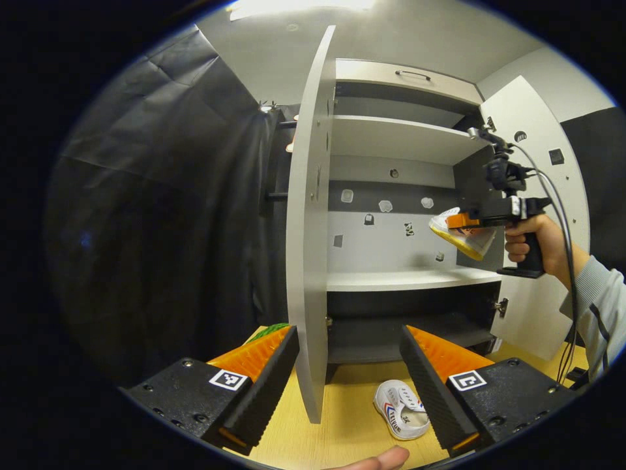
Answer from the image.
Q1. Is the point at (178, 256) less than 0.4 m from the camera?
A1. No

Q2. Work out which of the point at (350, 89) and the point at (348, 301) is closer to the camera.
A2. The point at (350, 89)

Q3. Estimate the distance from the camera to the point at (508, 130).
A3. Around 0.275 m

